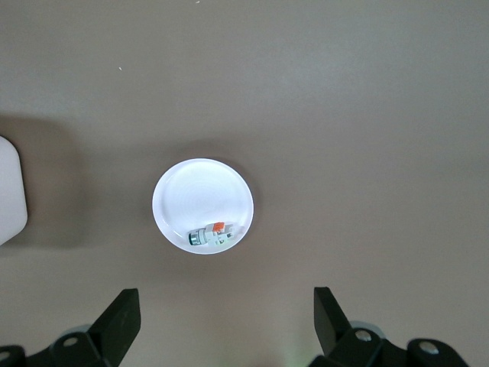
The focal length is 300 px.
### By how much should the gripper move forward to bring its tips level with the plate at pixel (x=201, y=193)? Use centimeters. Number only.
38.3

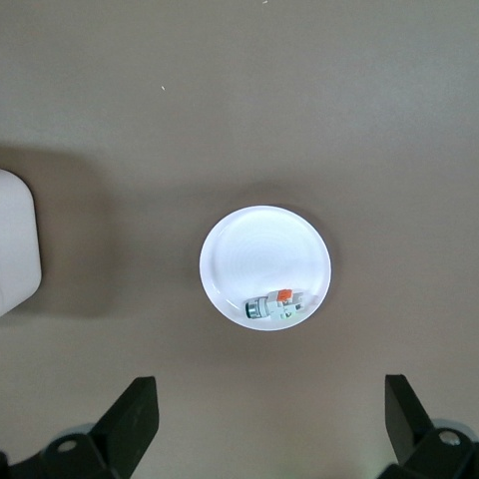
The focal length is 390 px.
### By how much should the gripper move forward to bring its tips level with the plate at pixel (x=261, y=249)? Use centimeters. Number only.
38.4

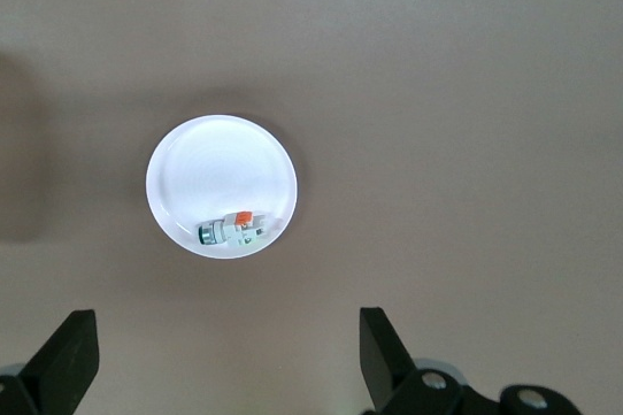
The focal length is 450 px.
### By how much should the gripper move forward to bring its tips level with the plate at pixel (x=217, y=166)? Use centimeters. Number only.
38.5

